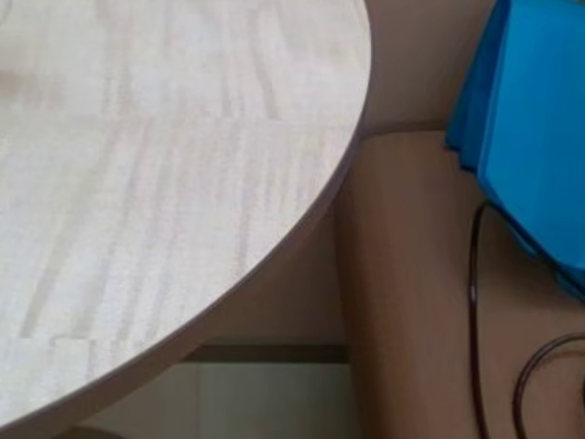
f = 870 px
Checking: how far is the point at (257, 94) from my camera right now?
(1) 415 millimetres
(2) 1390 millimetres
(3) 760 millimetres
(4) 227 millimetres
1

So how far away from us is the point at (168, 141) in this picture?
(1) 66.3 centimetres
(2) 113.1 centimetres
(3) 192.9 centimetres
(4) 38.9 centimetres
4

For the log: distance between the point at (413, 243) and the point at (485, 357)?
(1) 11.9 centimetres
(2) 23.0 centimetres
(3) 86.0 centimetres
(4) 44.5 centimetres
1

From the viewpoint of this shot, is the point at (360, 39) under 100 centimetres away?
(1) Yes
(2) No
1

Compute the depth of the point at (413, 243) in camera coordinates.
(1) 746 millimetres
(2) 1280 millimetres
1

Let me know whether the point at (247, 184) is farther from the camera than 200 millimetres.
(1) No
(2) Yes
2

